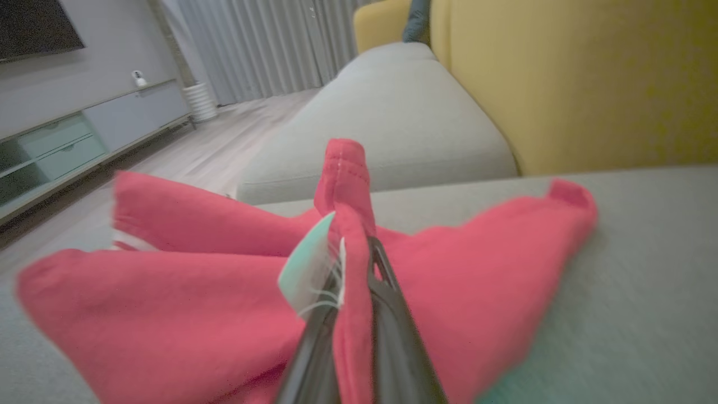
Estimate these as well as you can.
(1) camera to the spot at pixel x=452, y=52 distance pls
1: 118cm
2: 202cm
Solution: 1
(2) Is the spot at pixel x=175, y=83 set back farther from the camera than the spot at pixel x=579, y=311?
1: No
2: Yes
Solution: 2
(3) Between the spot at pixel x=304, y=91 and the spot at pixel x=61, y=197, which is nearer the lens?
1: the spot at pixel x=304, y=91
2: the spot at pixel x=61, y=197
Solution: 2
